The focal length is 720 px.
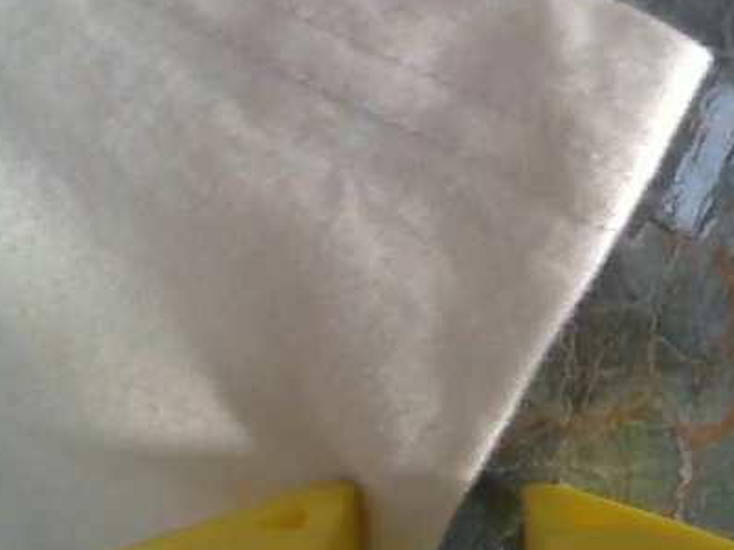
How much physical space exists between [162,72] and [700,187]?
0.201ft

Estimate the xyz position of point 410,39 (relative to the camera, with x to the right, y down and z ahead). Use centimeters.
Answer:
(0.5, -2.5, 7.6)

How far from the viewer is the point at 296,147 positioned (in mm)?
80

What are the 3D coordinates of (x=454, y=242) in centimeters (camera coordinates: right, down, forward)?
(1.0, -0.4, 8.2)

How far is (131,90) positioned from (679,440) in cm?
7.8

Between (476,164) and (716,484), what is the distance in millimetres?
53

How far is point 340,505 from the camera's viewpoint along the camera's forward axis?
0.08 meters

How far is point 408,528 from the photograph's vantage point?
9.4 cm

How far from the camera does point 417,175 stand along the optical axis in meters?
0.08

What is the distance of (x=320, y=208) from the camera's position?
0.08 metres

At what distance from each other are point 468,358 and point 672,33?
0.142 feet

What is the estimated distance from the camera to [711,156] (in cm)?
7.7

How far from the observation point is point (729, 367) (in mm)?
85

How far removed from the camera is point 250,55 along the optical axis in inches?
3.07

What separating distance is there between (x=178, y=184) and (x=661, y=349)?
60 millimetres

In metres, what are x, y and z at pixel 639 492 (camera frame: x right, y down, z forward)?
(0.035, 0.028, 0.091)

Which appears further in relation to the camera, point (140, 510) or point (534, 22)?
point (140, 510)

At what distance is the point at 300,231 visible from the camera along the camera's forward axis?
83mm
